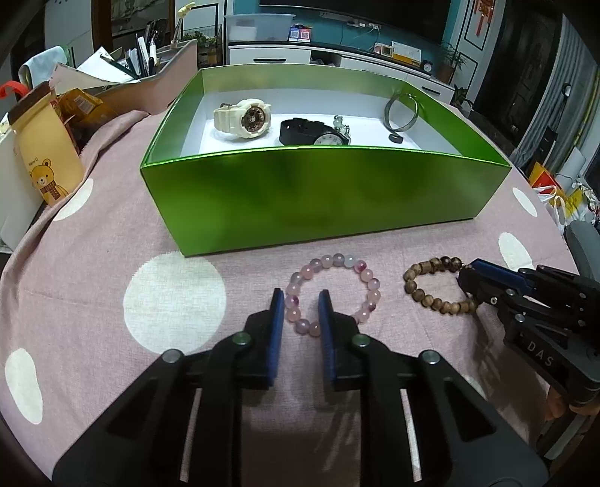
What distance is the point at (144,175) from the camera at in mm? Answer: Around 83 mm
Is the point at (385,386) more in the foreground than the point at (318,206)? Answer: Yes
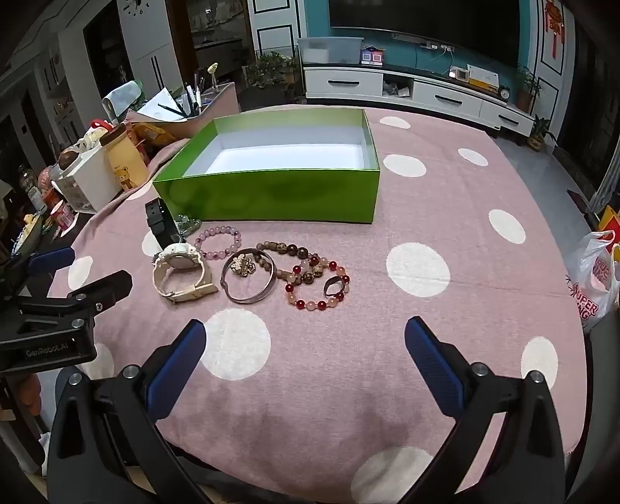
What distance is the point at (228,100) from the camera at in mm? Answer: Around 506 mm
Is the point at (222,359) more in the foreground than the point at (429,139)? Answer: Yes
